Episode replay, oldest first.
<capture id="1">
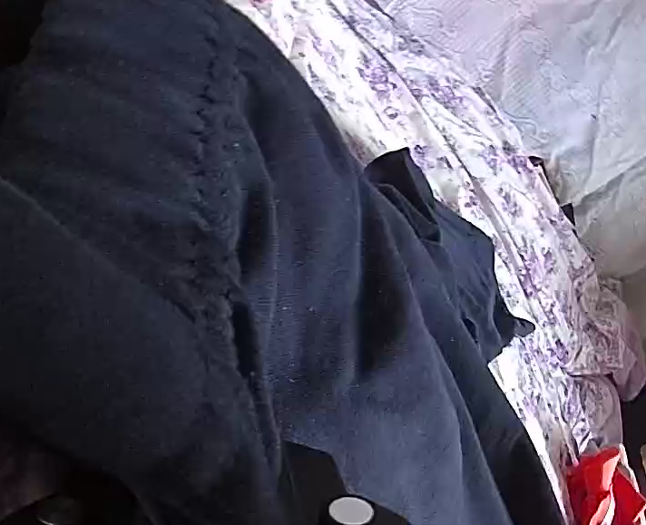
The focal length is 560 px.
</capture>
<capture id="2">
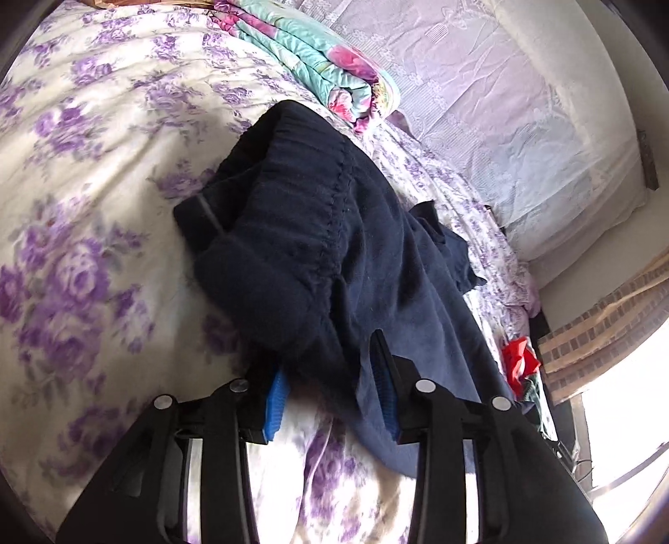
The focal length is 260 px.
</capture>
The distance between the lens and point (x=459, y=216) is 0.69 metres.
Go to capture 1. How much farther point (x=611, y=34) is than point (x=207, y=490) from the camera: 0.68 metres.
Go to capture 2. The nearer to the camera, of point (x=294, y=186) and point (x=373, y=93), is point (x=294, y=186).
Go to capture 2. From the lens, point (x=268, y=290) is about 0.08 metres away.
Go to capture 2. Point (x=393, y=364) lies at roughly 0.09 metres from the camera.
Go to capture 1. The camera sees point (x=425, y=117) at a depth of 0.72 metres.
